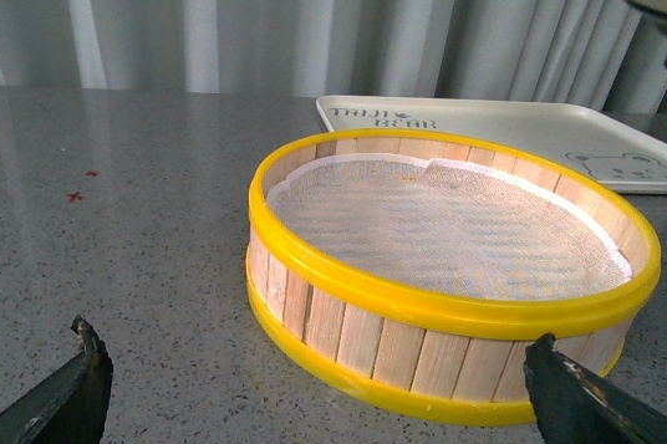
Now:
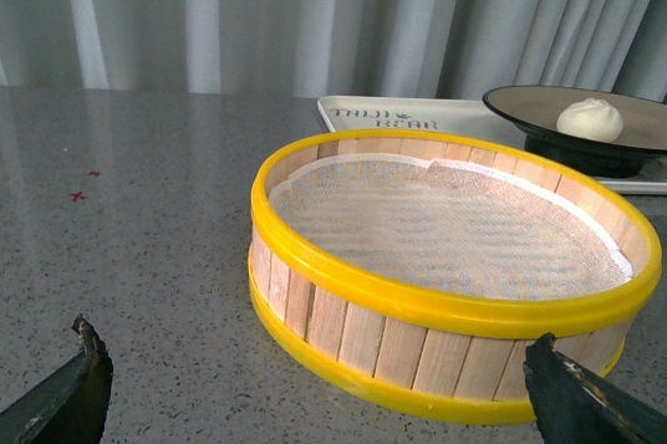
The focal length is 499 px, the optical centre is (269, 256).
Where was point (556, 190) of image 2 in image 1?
[555, 190]
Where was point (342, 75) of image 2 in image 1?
[341, 74]
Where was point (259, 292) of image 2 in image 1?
[257, 293]
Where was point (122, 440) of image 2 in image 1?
[119, 443]
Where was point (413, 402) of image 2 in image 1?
[412, 403]
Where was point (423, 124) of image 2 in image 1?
[422, 124]
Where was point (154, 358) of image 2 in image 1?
[152, 360]
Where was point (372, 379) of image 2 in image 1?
[370, 381]
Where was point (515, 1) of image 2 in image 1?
[514, 0]
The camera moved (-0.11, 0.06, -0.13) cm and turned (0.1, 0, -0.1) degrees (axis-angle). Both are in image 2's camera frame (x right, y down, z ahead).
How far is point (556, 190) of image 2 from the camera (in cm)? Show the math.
Same point in image 1: (555, 190)
Lens distortion: small
Corrected for the turn = (555, 190) rotated by (-0.1, 0, 0.1) degrees = (555, 191)
Disparity in x = 555 - 556 = -1 px, too small to triangulate
Estimated depth ≈ 33.3 cm
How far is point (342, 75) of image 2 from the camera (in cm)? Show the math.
Same point in image 1: (341, 74)
Lens distortion: small
Corrected for the turn = (341, 74) rotated by (-0.1, 0, 0.1) degrees = (341, 75)
Disparity in x = 341 - 342 = -1 px, too small to triangulate
Estimated depth ≈ 70.4 cm
